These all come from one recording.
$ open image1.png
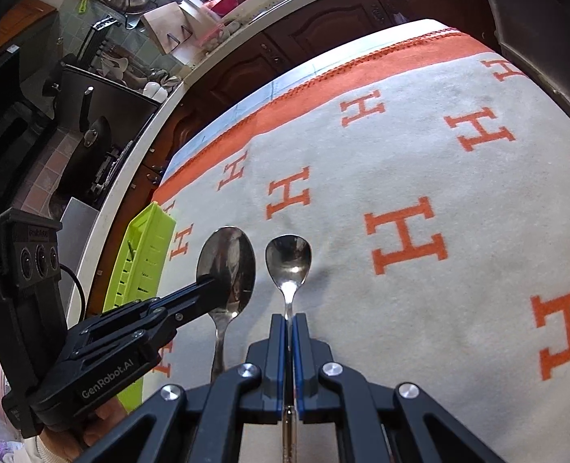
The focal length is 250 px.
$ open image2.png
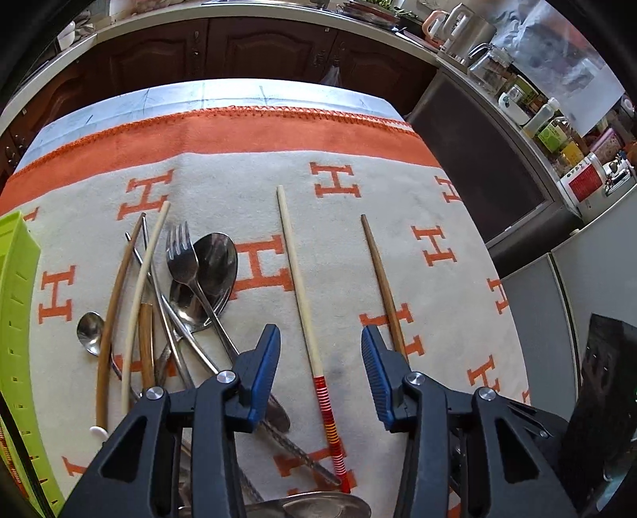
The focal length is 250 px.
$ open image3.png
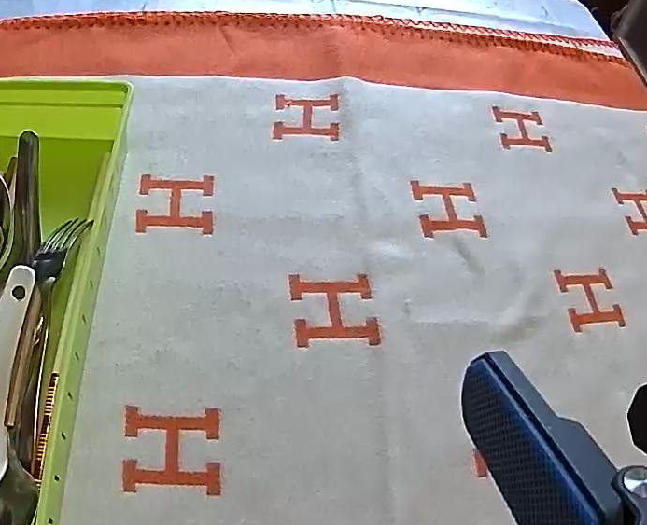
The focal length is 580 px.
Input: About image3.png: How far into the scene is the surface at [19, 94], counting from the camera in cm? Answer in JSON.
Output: {"value_cm": 31.6}
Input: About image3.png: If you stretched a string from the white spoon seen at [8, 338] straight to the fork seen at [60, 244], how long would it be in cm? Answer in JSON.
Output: {"value_cm": 6.0}
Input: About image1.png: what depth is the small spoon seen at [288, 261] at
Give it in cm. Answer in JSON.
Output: {"value_cm": 13.9}
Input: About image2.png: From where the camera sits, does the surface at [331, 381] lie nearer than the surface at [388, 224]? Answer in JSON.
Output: {"value": true}
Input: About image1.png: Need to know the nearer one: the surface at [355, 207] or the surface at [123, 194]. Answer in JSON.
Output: {"value": "surface at [355, 207]"}
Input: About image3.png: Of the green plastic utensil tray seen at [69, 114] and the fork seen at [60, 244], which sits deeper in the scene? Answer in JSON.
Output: {"value": "green plastic utensil tray"}
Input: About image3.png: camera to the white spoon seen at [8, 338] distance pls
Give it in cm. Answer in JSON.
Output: {"value_cm": 24.6}
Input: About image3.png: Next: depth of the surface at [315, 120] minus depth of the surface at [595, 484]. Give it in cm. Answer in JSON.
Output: {"value_cm": 31.3}
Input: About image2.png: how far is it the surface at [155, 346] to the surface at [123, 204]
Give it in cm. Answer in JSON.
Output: {"value_cm": 12.2}
